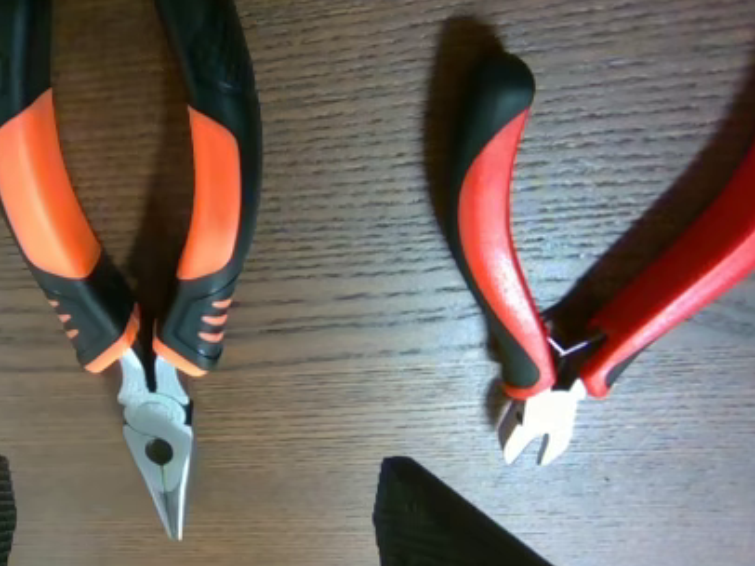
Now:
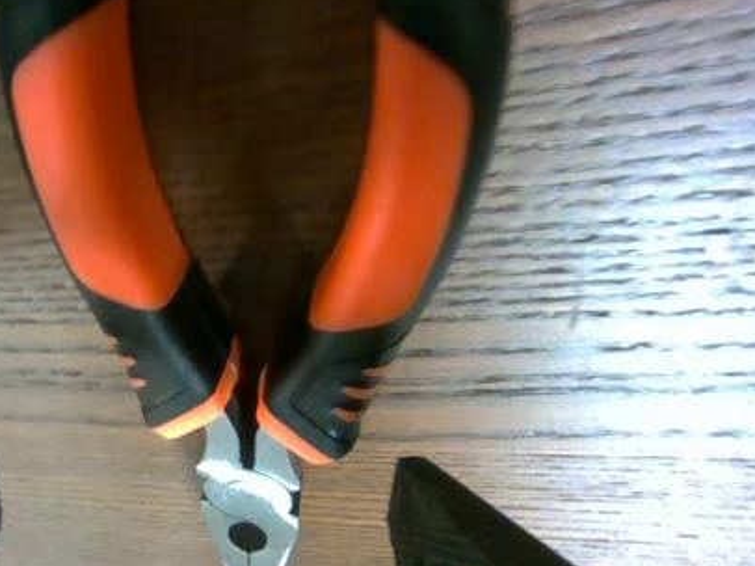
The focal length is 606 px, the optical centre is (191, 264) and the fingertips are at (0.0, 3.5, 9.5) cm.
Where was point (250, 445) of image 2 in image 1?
[152, 373]
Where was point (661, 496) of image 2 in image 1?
[384, 399]
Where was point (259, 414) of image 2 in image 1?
[155, 346]
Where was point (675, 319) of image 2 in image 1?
[372, 278]
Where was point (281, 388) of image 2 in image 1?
[166, 323]
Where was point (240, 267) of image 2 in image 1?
[120, 245]
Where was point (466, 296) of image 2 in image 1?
[257, 265]
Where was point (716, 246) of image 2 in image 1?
[386, 233]
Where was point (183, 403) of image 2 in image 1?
[103, 344]
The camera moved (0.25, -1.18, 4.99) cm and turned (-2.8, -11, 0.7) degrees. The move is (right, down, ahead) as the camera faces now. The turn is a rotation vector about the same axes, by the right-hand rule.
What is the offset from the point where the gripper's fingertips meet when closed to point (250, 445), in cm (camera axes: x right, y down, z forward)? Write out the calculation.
In image 1: (152, 373)
Lens distortion: small
Corrected for the turn = (152, 373) rotated by (2.8, 11, -0.7) degrees = (270, 343)
Parallax in y = 343 - 445 = -102 px
Pixels from centre = 343 - 264 = 79 px
Depth = (focal length * move down - pixels from centre * move ahead) / parallax = (606 * (-1.18) - 79 * 4.99) / (-102) = (-715.08 - 394.21) / (-102) = -1109.29 / (-102) = 10.9 cm
Right of the camera = (x - centre x) * depth / focal length = (250 - 191) * 10.9 / 606 = 1.1 cm
Down from the camera = (y - centre y) * depth / focal length = (445 - 264) * 10.9 / 606 = 3.3 cm
From the fingertips = (right, down, depth) - fingertips = (1.1, 3.3, 10.9) - (0.0, 3.5, 9.5) = (1.1, -0.2, 1.4) cm
Between the fingers? maybe
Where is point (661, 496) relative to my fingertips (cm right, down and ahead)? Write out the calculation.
In image 1: (384, 399)
Lens distortion: small
Corrected for the turn = (384, 399) rotated by (2.8, 11, -0.7) degrees = (521, 375)
Parallax in x = 521 - 661 = -140 px
Pixels from centre = 521 - 191 = 330 px
Depth = (focal length * move right - pixels from centre * move ahead) / parallax = (606 * 0.25 - 330 * 4.99) / (-140) = (151.5 - 1646.7) / (-140) = -1495.2 / (-140) = 10.7 cm
Right of the camera = (x - centre x) * depth / focal length = (661 - 191) * 10.7 / 606 = 8.3 cm
Down from the camera = (y - centre y) * depth / focal length = (496 - 264) * 10.7 / 606 = 4.1 cm
From the fingertips = (right, down, depth) - fingertips = (8.3, 4.1, 10.7) - (0.0, 3.5, 9.5) = (8.3, 0.6, 1.2) cm
Between the fingers? no
